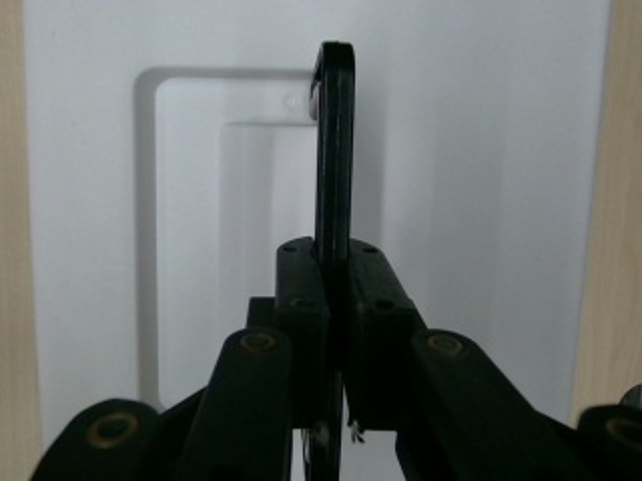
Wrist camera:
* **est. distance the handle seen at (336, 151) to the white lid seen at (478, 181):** 25.9 cm
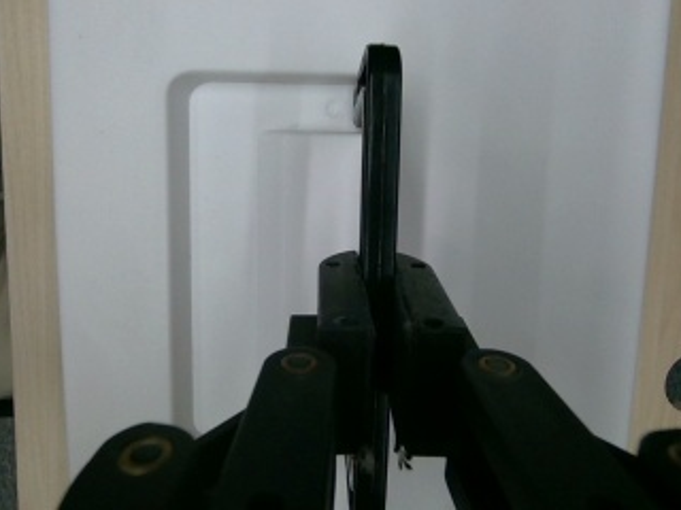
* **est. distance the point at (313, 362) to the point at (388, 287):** 2.9 cm
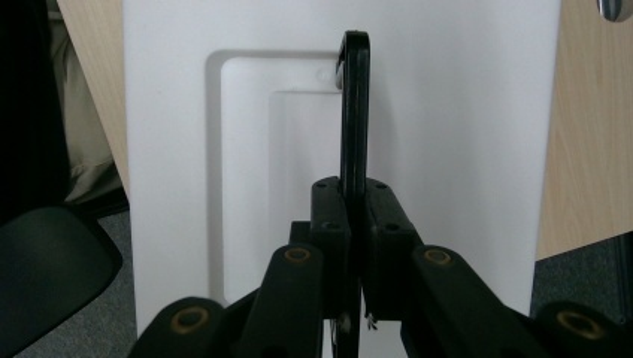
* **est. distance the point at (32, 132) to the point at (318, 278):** 40.6 cm
